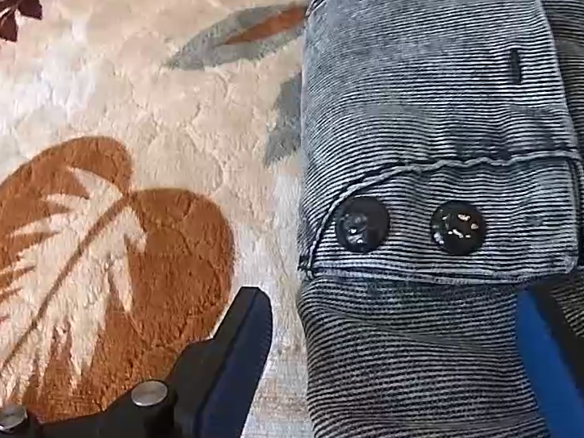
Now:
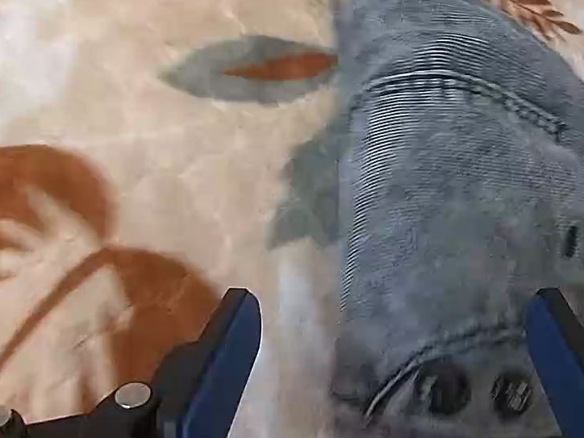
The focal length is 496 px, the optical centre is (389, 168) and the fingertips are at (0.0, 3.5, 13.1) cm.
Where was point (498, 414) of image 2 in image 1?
[441, 248]
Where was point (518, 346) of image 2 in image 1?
[459, 177]
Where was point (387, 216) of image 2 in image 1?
[316, 92]
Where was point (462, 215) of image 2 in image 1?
[377, 68]
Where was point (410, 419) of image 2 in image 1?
[336, 261]
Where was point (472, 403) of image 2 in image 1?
[401, 236]
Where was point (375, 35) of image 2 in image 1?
out of view
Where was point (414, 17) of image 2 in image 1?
out of view
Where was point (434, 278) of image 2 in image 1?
[349, 126]
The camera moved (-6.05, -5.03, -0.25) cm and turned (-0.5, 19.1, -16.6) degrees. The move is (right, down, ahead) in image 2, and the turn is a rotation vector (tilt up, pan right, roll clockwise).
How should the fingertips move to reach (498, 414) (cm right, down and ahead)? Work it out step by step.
Same point in image 1: (441, 248)
Lens distortion: significant, but it mostly cancels in the depth
Without the rotation = (441, 248) rotated by (0.5, -19.1, 16.6) degrees = (250, 233)
Shift in x = 250 - 498 = -248 px
Pixels from centre = 250 - 389 = -139 px
Depth = (focal length × move right - pixels from centre × move ahead) / shift = (496 × (-6.05) - (-139) × (-0.25)) / (-248) = (-3000.8 - 34.75) / (-248) = -3035.55 / (-248) = 12.2 cm
Right of the camera ≈ 3.0 cm
Down from the camera ≈ 6.7 cm
From the fingertips = (right, down, depth) - fingertips = (3.0, 6.7, 12.2) - (0.0, 3.5, 13.1) = (3.0, 3.2, -0.9) cm
If I closed now, would that point be between the fingertips? no
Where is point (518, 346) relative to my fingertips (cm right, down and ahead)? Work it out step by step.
Same point in image 1: (459, 177)
Lens distortion: significant, but it mostly cancels in the depth
Without the rotation = (459, 177) rotated by (0.5, -19.1, 16.6) degrees = (289, 168)
Shift in x = 289 - 518 = -229 px
Pixels from centre = 289 - 389 = -100 px
Depth = (focal length × move right - pixels from centre × move ahead) / shift = (496 × (-6.05) - (-100) × (-0.25)) / (-229) = (-3000.8 - 25) / (-229) = -3025.8 / (-229) = 13.2 cm
Right of the camera ≈ 3.7 cm
Down from the camera ≈ 5.1 cm
From the fingertips = (right, down, depth) - fingertips = (3.7, 5.1, 13.2) - (0.0, 3.5, 13.1) = (3.7, 1.6, 0.1) cm
If I closed now, would that point be between the fingertips? maybe
